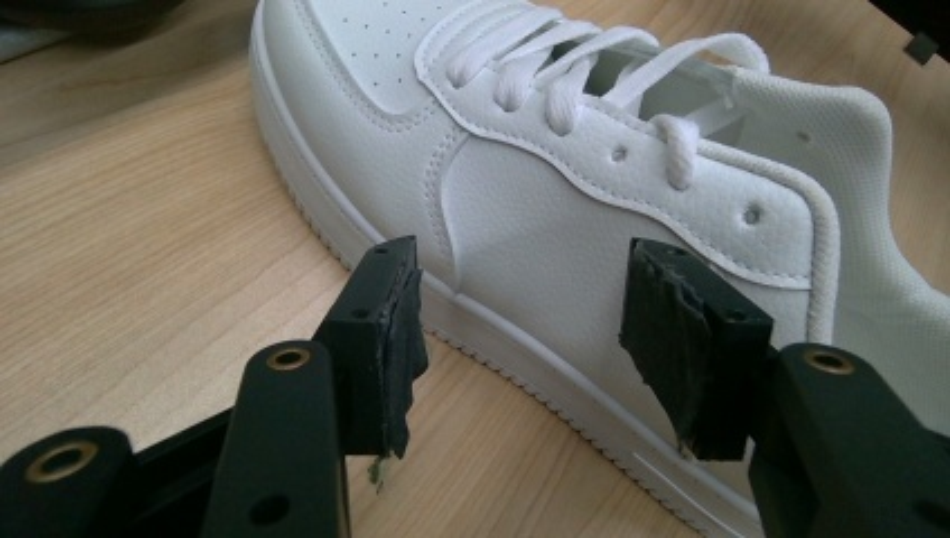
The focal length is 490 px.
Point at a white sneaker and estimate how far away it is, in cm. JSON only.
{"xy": [518, 151], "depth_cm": 12.7}
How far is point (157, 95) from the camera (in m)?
0.180
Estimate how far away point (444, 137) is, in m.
0.134
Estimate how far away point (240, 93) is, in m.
0.191
